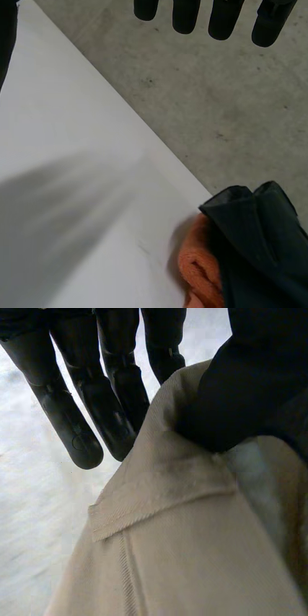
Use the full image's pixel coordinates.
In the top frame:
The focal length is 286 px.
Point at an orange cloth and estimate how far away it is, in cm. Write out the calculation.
Pixel: (200, 268)
Endpoints: (178, 266), (217, 260)
Apparent size = sqrt((217 - 178)^2 + (266 - 260)^2) = 39 px
Real size ≈ 3.9 cm
Distance from the camera = focal length * real size / apparent size = 286 * 3.9 / 39 = 28.6 cm
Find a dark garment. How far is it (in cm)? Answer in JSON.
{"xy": [272, 251], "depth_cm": 23.3}
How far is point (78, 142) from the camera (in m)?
0.362
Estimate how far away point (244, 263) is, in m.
0.263
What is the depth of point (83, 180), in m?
0.311
